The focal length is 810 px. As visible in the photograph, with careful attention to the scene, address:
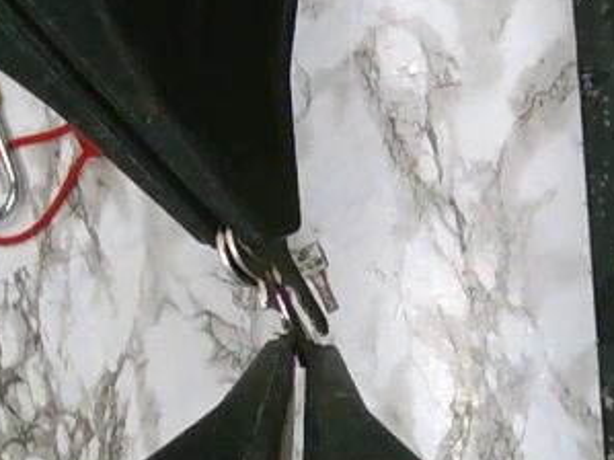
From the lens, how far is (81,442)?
521mm

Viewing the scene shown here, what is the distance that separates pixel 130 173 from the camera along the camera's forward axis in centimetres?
13.2

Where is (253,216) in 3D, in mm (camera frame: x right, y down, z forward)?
(-9, -2, 134)

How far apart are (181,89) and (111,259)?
15.94 inches

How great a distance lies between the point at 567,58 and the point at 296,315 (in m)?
0.319

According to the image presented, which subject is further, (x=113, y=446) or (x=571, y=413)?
(x=113, y=446)

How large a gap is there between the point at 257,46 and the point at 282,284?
4.2 centimetres

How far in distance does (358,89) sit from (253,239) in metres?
0.328

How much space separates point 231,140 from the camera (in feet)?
0.422

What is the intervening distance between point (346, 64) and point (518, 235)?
0.135m

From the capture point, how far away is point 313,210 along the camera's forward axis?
46.5cm

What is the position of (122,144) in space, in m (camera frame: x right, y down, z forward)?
(-0.028, -0.013, 0.124)

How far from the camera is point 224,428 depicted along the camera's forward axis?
10.0 cm

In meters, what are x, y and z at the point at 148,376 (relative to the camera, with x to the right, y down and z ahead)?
(-0.099, 0.092, 0.503)

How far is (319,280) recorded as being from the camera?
1.520 ft

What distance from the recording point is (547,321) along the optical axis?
42.6 cm

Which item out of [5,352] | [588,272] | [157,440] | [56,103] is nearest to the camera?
[56,103]

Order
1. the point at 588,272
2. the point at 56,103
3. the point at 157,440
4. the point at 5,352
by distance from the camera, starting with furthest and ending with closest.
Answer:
1. the point at 5,352
2. the point at 157,440
3. the point at 588,272
4. the point at 56,103

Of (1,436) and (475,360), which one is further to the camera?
(1,436)

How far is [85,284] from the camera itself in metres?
0.514

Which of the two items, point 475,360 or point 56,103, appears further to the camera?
point 475,360

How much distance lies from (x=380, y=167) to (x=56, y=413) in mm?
268

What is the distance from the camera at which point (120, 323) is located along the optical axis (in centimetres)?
50.8
